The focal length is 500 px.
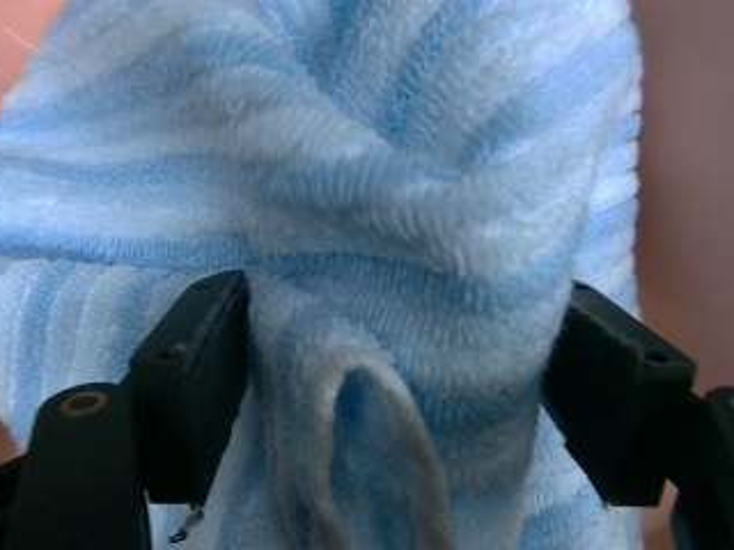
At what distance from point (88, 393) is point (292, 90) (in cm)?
5.8

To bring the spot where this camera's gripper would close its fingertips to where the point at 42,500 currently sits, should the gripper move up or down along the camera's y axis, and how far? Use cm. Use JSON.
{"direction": "down", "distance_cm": 1.6}

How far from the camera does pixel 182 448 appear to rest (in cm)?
6.7

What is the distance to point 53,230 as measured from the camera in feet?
0.320

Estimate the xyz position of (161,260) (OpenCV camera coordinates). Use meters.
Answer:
(-0.041, -0.003, 0.096)

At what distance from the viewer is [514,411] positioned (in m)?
0.080

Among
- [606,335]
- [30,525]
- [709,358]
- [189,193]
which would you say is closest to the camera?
[30,525]

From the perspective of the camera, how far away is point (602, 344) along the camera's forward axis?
7.6 cm

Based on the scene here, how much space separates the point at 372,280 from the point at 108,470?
0.046 metres

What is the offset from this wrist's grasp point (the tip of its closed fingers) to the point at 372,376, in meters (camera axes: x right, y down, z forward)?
(-0.004, 0.009, -0.035)

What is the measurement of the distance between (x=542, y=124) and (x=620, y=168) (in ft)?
0.164

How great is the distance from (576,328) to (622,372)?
0.037 feet

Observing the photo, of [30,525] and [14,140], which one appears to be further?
[14,140]

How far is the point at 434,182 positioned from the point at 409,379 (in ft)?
0.100

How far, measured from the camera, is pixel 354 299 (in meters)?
0.083

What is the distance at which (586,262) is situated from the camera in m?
0.108

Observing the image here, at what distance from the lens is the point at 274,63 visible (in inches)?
3.46

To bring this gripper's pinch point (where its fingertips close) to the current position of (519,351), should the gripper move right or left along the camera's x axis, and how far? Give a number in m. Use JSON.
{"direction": "right", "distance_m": 0.019}

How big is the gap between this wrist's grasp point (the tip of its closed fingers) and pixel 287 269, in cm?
3.1

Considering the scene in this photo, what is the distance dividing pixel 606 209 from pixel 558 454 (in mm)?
58

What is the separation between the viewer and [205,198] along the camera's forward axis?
9.4 centimetres

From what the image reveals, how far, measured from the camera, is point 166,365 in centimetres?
6.5

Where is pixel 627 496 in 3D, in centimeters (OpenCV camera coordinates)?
(3.7, 3.2, 7.3)

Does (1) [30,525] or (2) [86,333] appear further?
(2) [86,333]

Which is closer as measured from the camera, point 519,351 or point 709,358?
point 519,351

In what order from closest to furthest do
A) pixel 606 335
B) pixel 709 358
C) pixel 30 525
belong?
1. pixel 30 525
2. pixel 606 335
3. pixel 709 358

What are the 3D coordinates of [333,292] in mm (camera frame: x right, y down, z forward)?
(-6, 3, 85)
